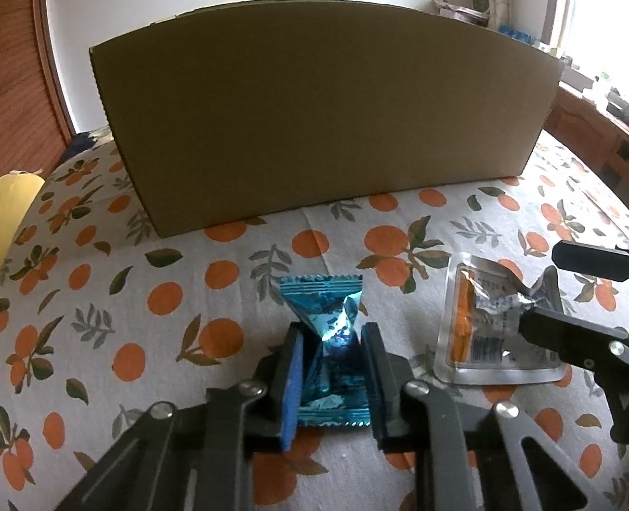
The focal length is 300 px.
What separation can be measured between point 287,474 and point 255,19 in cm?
18.0

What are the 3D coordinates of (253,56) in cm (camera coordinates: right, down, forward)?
(-2.8, -8.5, 10.4)

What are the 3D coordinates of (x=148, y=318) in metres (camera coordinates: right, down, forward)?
(-0.087, 0.032, 0.134)

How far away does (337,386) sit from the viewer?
107mm

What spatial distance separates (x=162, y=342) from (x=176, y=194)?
0.079 m

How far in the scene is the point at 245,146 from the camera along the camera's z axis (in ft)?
0.460

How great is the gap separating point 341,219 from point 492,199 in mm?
126

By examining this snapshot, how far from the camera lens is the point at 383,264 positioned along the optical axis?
0.158 m

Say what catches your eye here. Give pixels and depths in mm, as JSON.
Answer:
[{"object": "cardboard box", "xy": [323, 120], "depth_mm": 140}, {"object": "blue snack packet", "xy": [331, 322], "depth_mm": 115}, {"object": "tablecloth", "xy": [97, 322], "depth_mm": 130}]

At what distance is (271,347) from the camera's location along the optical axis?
0.127 meters

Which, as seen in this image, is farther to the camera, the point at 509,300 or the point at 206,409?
the point at 509,300

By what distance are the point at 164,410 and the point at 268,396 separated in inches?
1.21

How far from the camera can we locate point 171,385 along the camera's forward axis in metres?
0.113

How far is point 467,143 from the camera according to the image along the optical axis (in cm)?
17.7

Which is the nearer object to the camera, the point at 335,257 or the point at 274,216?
the point at 335,257

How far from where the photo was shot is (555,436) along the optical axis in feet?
0.282

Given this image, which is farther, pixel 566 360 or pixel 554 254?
pixel 554 254

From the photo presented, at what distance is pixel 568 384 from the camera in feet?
0.336
